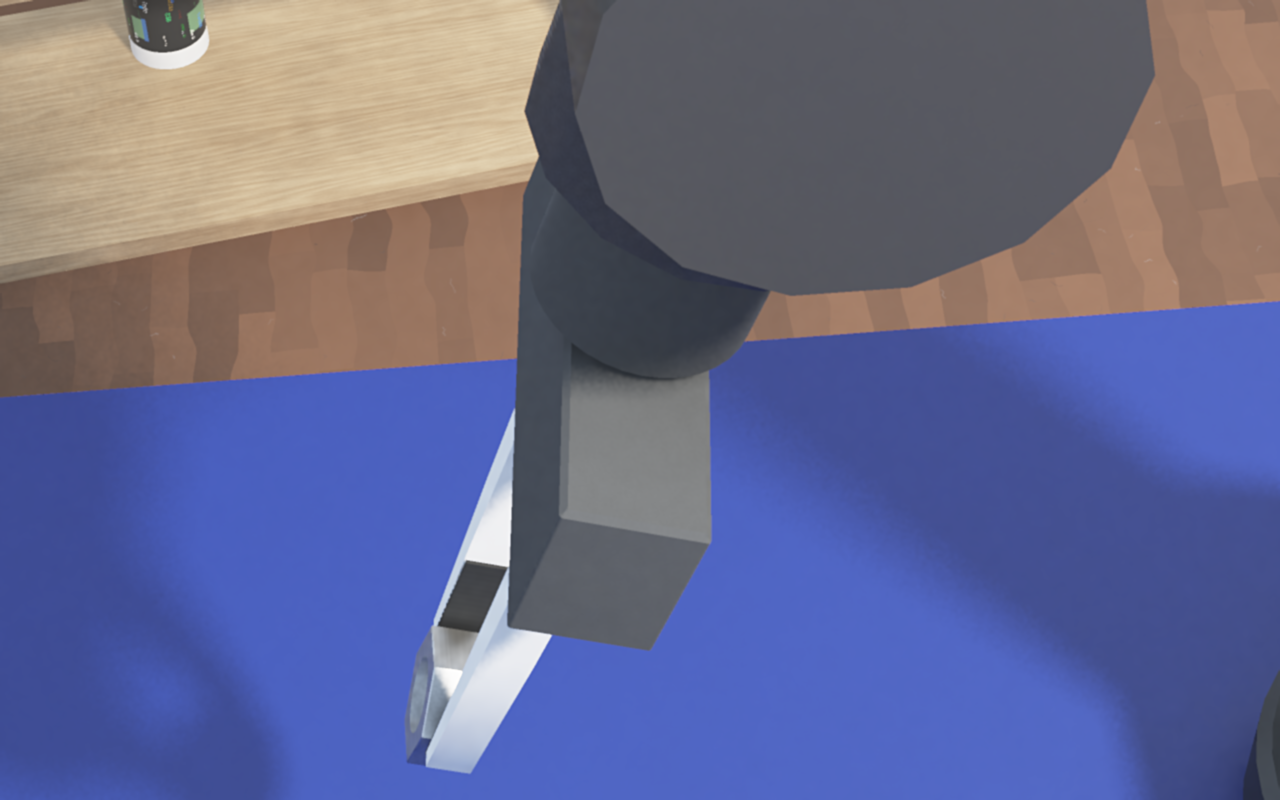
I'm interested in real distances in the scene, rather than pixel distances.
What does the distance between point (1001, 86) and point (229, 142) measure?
148.6 centimetres

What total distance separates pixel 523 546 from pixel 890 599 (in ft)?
1.069

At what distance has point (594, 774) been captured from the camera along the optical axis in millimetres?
880

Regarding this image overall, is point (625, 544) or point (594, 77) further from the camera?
point (625, 544)

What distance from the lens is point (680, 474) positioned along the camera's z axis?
601 mm

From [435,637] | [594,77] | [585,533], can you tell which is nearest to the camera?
[594,77]

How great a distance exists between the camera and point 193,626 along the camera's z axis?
91.9 centimetres

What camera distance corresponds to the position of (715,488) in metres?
0.955

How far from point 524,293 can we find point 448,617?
0.125m

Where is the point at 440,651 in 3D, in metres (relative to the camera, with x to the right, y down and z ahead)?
(-0.052, 0.066, 0.751)

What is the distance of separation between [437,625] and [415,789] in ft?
0.416

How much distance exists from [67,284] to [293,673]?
1.020 meters

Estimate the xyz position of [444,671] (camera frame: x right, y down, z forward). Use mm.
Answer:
(-51, 70, 745)

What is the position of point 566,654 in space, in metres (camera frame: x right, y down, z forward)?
(-0.023, 0.081, 0.910)

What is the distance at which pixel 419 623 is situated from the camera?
919 millimetres

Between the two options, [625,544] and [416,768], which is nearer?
[625,544]

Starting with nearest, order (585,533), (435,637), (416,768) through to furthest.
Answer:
(585,533) < (435,637) < (416,768)

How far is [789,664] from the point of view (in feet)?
2.976

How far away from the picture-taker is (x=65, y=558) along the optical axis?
93.8cm

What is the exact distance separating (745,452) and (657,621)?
351mm

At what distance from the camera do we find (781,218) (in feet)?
1.708

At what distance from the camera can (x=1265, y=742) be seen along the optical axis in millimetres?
846
